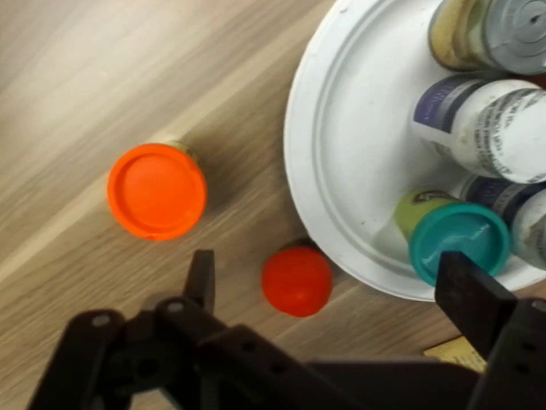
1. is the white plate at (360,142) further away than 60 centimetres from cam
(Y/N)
N.
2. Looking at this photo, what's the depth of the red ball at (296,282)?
Roughly 24.5 centimetres.
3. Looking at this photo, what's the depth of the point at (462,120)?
Roughly 20.2 centimetres.
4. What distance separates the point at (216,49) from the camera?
Roughly 24.3 centimetres.
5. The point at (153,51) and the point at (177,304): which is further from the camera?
The point at (153,51).
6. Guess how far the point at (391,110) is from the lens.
Roughly 25.6 centimetres.
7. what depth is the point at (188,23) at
Roughly 23.7 centimetres.
